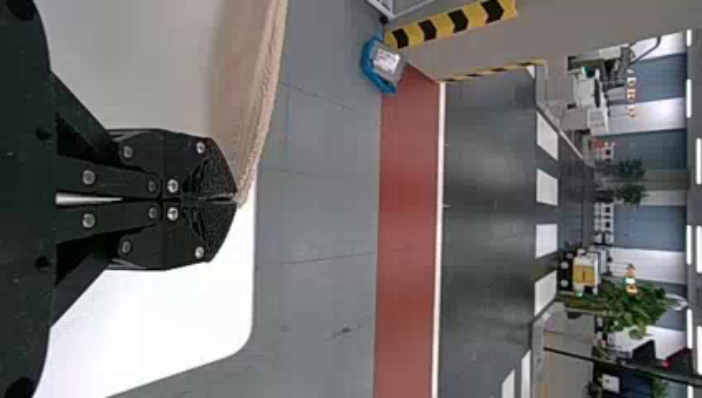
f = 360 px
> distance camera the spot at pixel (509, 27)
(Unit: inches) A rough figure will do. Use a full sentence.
From the viewpoint of this photo, the spot at pixel (509, 27) is 79 in away.
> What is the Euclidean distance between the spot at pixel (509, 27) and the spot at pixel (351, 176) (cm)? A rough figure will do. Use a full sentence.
The direct distance between the spot at pixel (509, 27) and the spot at pixel (351, 176) works out to 122 cm.
